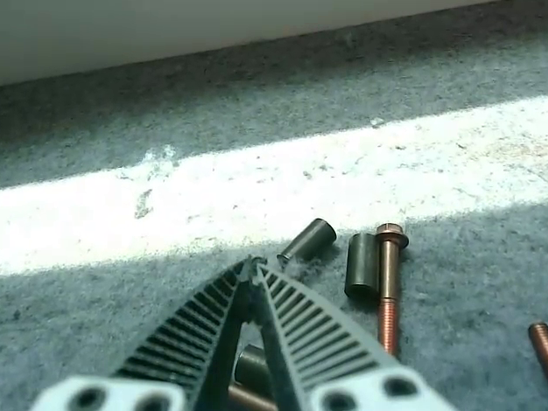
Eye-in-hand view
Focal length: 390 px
What's the camera's distance to the bolt at (389,286) in centimeters?
Approximately 20.8 cm
Estimate how far from the lens the loose sleeve at (308,240) is. [centimeters]
Approximately 22.6 cm
How far would I have to move to get from the surface at (496,55) to the loose sleeve at (308,240) in a straight line in centimeters?
Approximately 27.3 cm
How far is the surface at (315,231) to the bolt at (389,286) in centimeters?
Approximately 5.1 cm
Length of the straight line joining the surface at (85,312) and the surface at (434,283) in centimeters?
Approximately 19.9 cm
